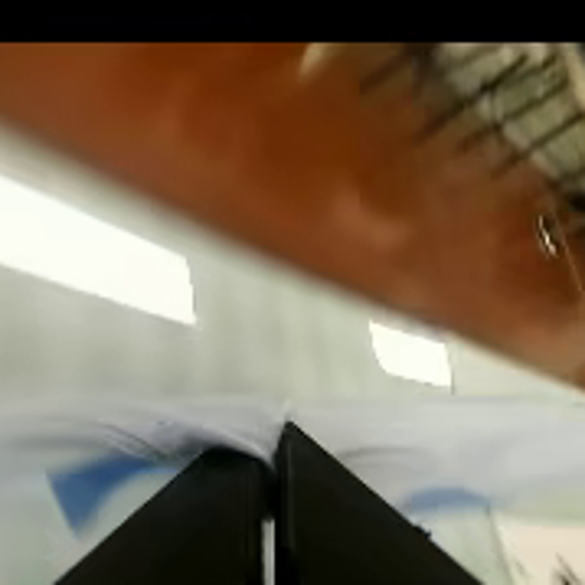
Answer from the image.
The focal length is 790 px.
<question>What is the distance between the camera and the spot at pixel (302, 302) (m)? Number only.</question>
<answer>0.886</answer>
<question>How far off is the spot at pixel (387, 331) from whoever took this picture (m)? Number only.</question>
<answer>1.021</answer>
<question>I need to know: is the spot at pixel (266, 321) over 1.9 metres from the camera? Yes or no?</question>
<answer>No</answer>
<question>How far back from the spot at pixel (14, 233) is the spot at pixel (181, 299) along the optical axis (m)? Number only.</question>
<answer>0.127</answer>
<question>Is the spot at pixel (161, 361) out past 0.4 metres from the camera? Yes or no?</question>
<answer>Yes</answer>
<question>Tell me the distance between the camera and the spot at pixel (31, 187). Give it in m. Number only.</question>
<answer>0.644</answer>
